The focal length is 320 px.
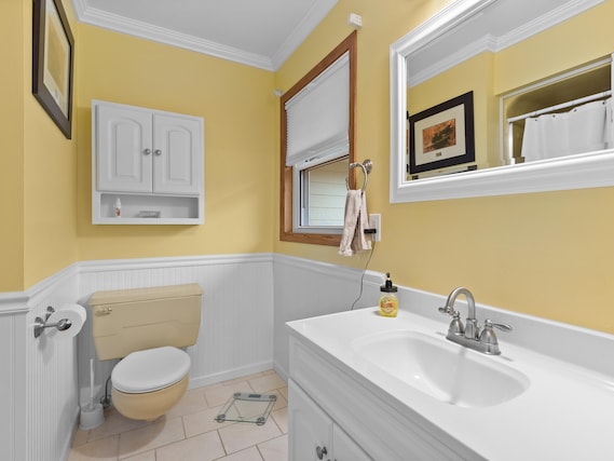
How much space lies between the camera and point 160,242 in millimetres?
2282

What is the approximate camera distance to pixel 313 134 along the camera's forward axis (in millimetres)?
2080

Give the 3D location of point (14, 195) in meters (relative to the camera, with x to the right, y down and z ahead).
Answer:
(-0.99, -0.12, 1.11)

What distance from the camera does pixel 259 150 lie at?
103 inches

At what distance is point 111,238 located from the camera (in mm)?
2144

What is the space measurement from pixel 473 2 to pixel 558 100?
0.49 m

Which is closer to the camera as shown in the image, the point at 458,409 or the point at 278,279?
the point at 458,409

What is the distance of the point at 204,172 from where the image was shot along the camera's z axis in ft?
7.76

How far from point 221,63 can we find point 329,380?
2.44 metres

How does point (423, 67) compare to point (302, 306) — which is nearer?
point (423, 67)

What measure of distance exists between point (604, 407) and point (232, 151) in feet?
8.02

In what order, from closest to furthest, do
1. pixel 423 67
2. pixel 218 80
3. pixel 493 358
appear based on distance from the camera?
pixel 493 358 → pixel 423 67 → pixel 218 80

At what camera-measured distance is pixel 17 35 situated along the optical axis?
3.64ft

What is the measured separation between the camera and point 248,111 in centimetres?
258

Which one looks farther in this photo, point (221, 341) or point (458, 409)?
point (221, 341)

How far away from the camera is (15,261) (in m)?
1.11

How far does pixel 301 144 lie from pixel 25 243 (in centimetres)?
158

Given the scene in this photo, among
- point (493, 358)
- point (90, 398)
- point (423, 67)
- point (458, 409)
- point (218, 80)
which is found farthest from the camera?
point (218, 80)

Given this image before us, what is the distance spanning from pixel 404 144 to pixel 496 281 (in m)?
0.66

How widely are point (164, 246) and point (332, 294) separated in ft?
4.19

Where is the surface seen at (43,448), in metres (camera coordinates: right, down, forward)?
(-1.06, 0.88, 1.32)

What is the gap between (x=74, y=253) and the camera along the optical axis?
200 cm

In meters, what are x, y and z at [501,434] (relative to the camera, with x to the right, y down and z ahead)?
(0.33, 0.35, 0.52)
